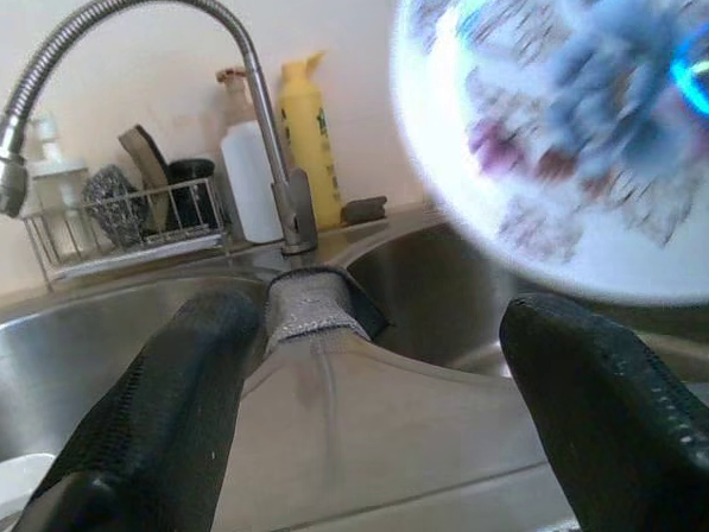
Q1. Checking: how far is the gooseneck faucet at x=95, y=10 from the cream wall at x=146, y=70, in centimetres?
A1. 19.1 centimeters

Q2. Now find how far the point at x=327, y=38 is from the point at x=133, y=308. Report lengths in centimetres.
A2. 37.4 centimeters

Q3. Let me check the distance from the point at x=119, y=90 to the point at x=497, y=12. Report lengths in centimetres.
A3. 47.2 centimeters

